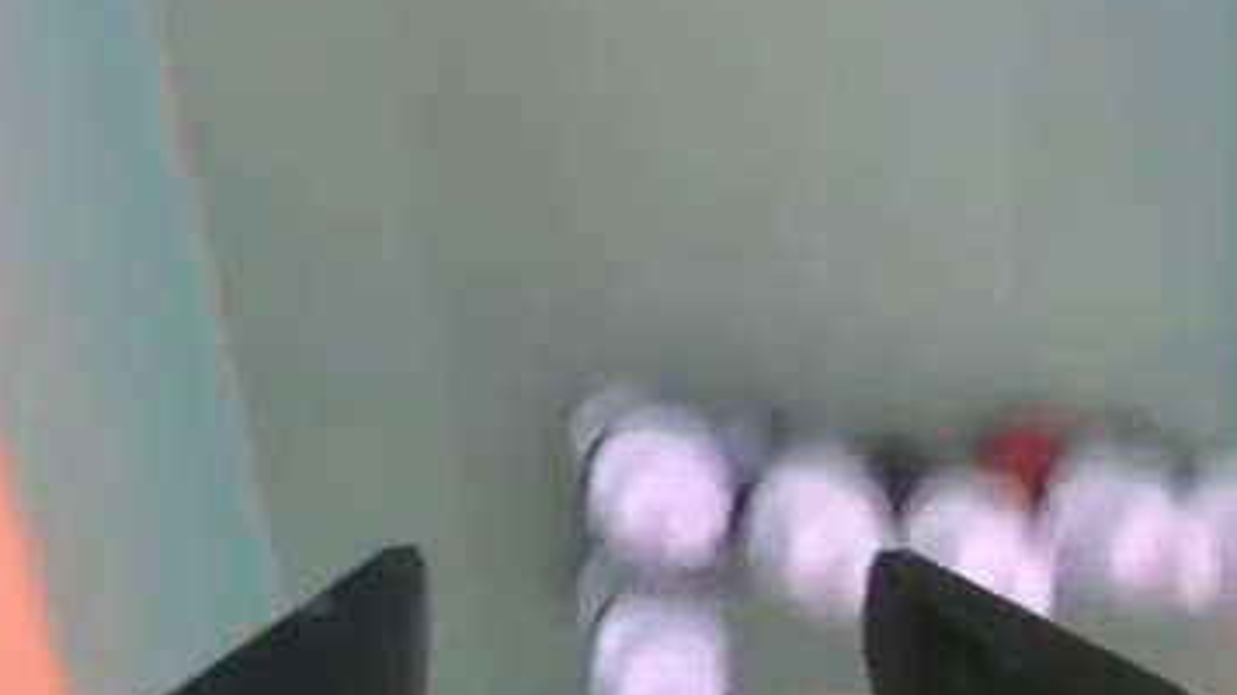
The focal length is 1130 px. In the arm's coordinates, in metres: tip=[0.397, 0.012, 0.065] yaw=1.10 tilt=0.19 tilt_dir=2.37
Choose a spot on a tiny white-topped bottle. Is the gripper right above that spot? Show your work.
Tiny white-topped bottle: pixel (654, 460)
Going straight down, the gripper lands at: (610, 521)
Error right in the image ≈ 0.006 m
Error up in the image ≈ 0.008 m
Image right, in the arm's axes = (cos(yaw), sin(yaw)) = (cos(1.10), sin(1.10)) = (0.454, 0.891)
Image up, in the arm's axes = (-sin(yaw), cos(yaw)) = (-0.891, 0.454)
Move = error right × image right + error up × image up = 0.006 × (0.454, 0.891) + 0.008 × (-0.891, 0.454) = (-0.004, 0.009) m
Goal = tip + move = (0.397, 0.012) + (-0.004, 0.009) = (0.393, 0.021) m
Distance to move = √((-0.004)² + 0.009²) = 0.010 m
Lined up (within 0.02 m)? 0.010 < 0.02, so yes
